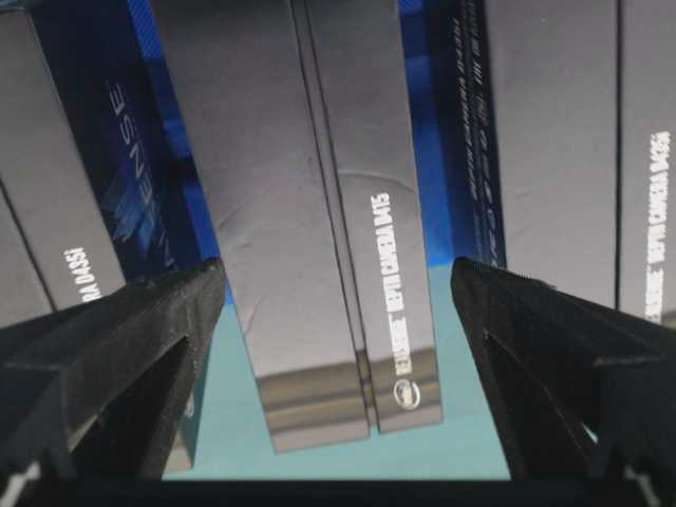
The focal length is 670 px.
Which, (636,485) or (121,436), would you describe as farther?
(121,436)

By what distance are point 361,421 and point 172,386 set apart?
0.292 ft

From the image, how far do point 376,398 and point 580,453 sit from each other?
0.092m

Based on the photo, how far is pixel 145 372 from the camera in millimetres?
140

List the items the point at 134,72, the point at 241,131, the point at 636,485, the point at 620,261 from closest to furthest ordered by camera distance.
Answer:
1. the point at 636,485
2. the point at 241,131
3. the point at 620,261
4. the point at 134,72

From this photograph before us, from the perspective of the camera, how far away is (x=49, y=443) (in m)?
0.091

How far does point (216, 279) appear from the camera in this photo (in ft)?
0.553

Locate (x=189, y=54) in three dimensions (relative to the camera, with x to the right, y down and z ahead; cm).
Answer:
(-3.2, -4.6, 15.7)

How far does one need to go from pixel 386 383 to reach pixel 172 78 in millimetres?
108

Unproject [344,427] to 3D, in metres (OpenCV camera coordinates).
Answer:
(0.006, 0.056, 0.213)

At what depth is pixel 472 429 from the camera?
10.79 inches

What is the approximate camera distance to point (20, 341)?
105 millimetres

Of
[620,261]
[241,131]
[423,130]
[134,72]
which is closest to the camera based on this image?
[241,131]

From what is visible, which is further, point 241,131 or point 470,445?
point 470,445

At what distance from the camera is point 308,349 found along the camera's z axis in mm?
198

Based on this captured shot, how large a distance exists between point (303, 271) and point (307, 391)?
0.138 feet

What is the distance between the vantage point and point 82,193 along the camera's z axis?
172 millimetres

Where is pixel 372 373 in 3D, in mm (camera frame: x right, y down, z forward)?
(14, 38, 203)

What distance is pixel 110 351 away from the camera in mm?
109

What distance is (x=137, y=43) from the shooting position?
9.45 inches

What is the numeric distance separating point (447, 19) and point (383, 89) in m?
0.052

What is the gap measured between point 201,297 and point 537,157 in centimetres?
9.2

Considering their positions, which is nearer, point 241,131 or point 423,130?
point 241,131
